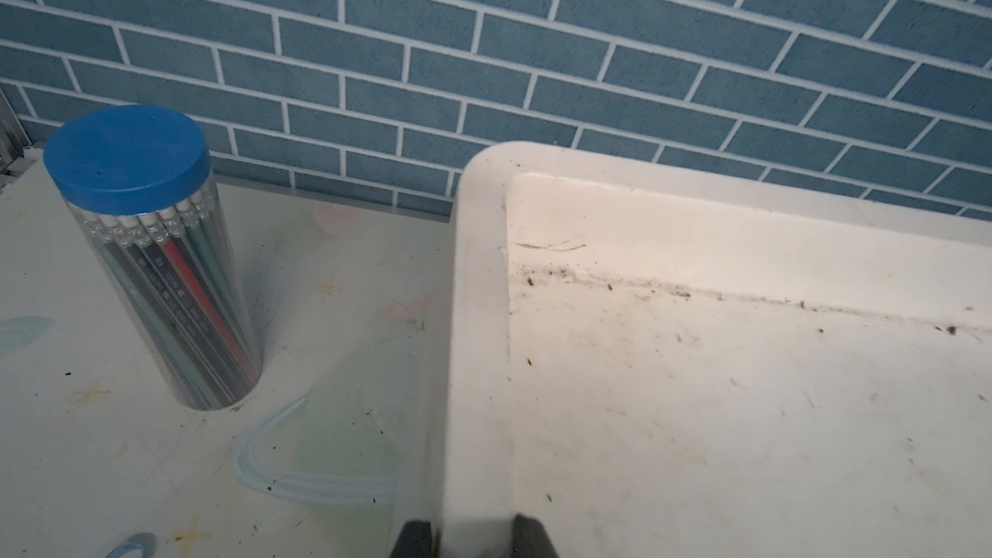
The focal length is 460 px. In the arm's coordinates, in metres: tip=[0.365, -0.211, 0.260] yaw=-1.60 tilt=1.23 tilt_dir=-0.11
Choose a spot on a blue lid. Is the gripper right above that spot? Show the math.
Blue lid: pixel (129, 160)
Where the gripper would land: (470, 526)
Gap right in the image ≈ -0.154 m
Gap up in the image ≈ 0.158 m
Image right, in the arm's axes = (cos(yaw), sin(yaw)) = (cos(-1.60), sin(-1.60)) = (-0.029, -1.000)
Image up, in the arm's axes = (-sin(yaw), cos(yaw)) = (1.000, -0.029)
Move = gap right · image right + gap up · image up = -0.154 · (-0.029, -1.000) + 0.158 · (1.000, -0.029) = (0.162, 0.149) m
Goal = tip + move = (0.365, -0.211) + (0.162, 0.149) = (0.527, -0.062) m
Distance to move = √(0.162² + 0.149²) = 0.220 m
Lined up (within 0.02 m)? 0.220 ≥ 0.02, so no
